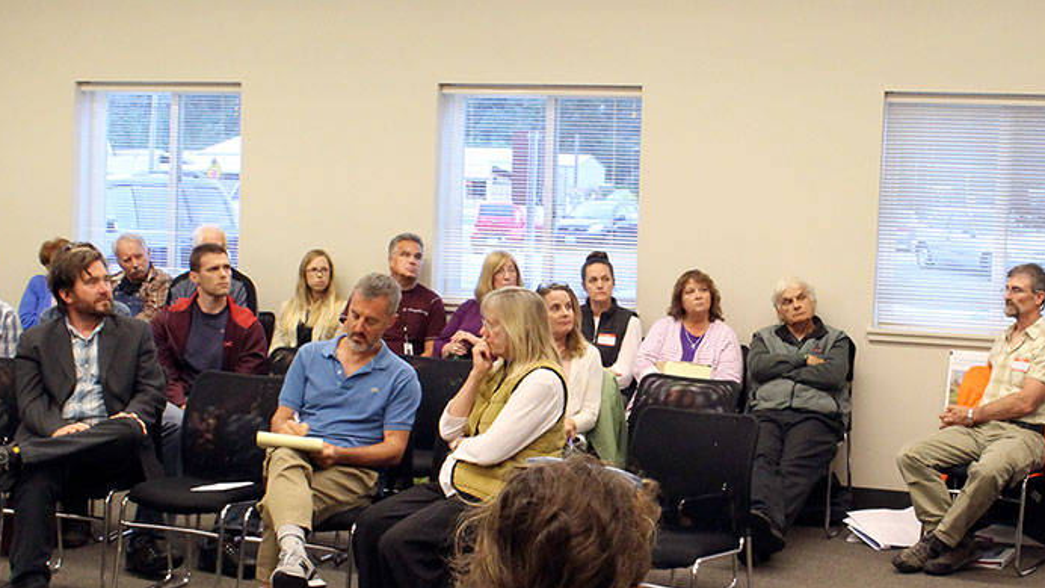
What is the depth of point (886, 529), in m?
6.520
